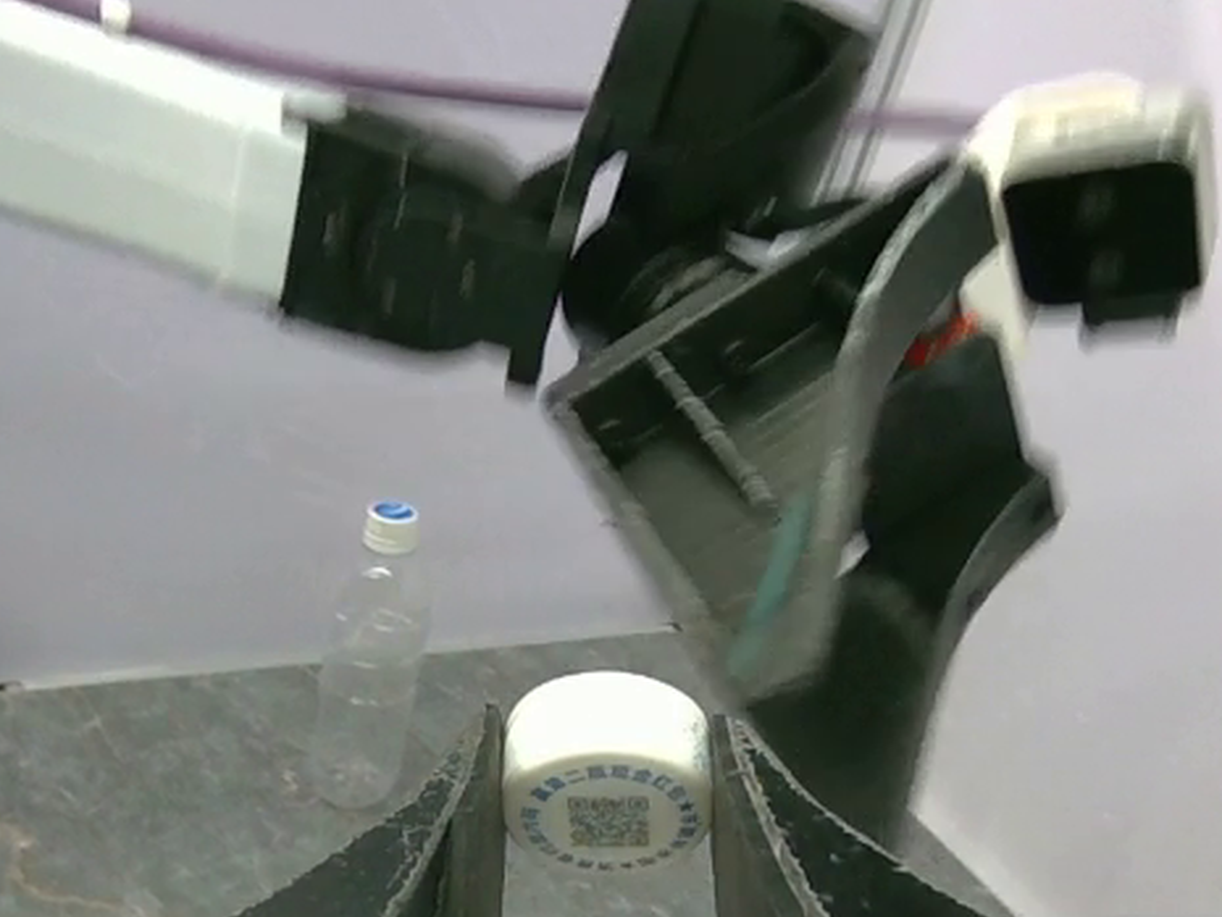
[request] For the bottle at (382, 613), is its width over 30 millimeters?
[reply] Yes.
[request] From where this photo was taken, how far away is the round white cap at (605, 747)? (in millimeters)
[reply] About 130 millimeters.
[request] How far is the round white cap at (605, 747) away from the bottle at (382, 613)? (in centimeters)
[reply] About 52.7 centimeters.
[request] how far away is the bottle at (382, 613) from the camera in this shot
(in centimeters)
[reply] About 63.6 centimeters.
